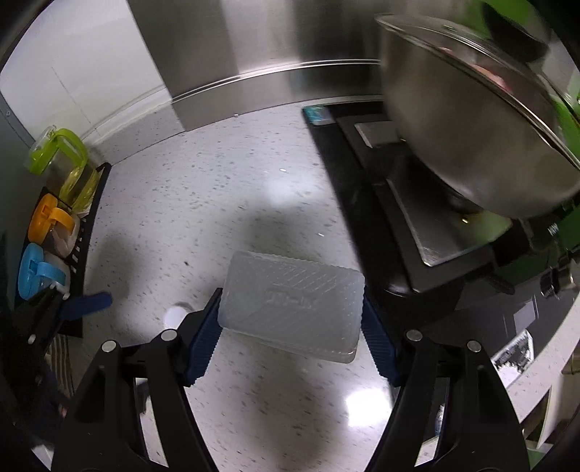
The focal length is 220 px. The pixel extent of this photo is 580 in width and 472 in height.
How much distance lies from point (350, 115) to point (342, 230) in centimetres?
17.1

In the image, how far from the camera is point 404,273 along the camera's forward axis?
173mm

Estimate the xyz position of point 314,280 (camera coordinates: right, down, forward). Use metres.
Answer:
(0.011, 0.021, 0.103)

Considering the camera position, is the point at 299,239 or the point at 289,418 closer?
the point at 289,418

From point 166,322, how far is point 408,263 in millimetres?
221

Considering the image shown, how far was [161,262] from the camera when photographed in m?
0.211

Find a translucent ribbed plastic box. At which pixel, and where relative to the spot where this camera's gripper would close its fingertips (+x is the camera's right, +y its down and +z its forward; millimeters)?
(292,303), offset (0, -5, -30)

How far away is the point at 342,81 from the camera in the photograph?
273mm

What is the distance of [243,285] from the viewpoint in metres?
0.107

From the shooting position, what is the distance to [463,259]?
0.537 ft

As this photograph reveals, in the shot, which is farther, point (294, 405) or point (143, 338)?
point (143, 338)

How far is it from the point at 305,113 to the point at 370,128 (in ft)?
0.300

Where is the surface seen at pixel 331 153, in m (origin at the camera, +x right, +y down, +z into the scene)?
(0.048, -0.094, 0.240)

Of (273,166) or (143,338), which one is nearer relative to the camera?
(143,338)

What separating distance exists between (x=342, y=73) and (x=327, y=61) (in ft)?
0.097

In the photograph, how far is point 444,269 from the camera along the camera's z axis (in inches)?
6.44

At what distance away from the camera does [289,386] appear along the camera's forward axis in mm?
152

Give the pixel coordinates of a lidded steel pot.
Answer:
(471, 127)

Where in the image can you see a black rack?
[89, 232]

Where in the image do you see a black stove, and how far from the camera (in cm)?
(410,225), 18.4 cm

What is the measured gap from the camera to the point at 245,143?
0.270m
